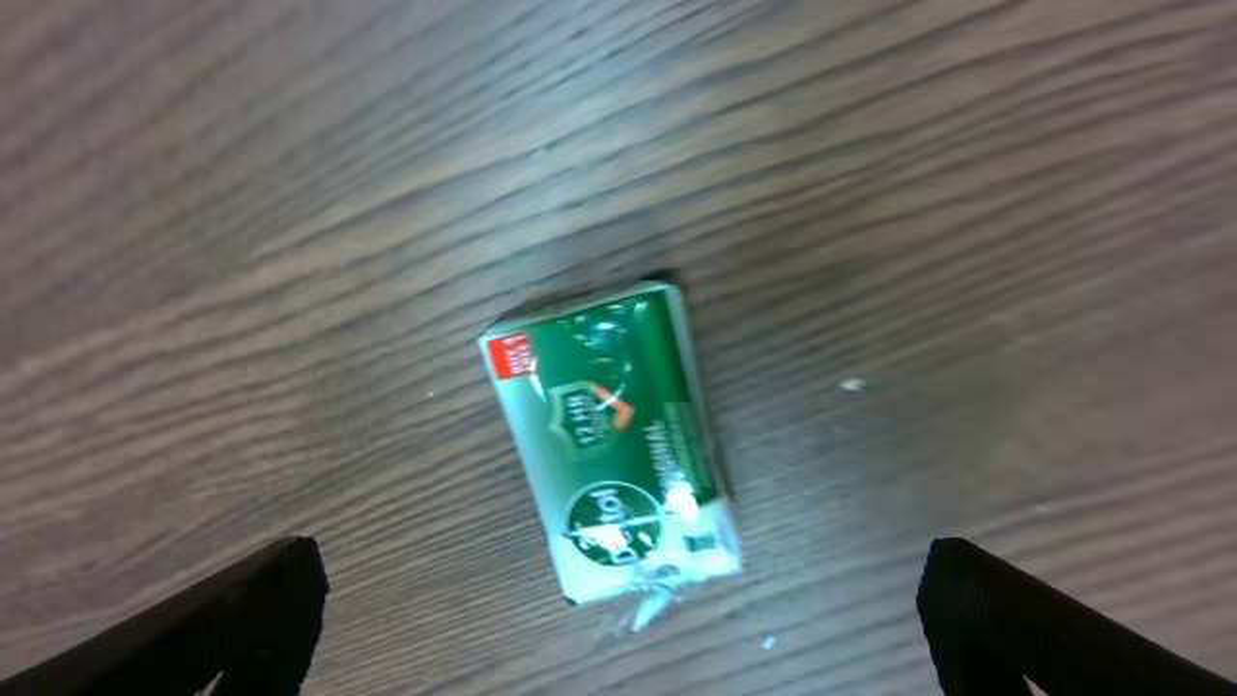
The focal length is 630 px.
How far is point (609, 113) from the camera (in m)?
0.17
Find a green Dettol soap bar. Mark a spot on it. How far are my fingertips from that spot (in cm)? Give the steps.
Where the fingertips would meet: at (611, 576), depth ≈ 9.5 cm
Green Dettol soap bar: at (590, 366), depth ≈ 16.4 cm
Ahead = object depth - fingertip depth = 16.4 - 9.5 = 6.9 cm
Right of the fingertips ≈ -0.6 cm
Down from the fingertips ≈ -2.9 cm
Distance = √(ahead² + right² + down²) = √(6.9² + (-0.6)² + (-2.9)²) = 7.5 cm
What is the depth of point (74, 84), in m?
0.18
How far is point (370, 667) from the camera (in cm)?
23.2
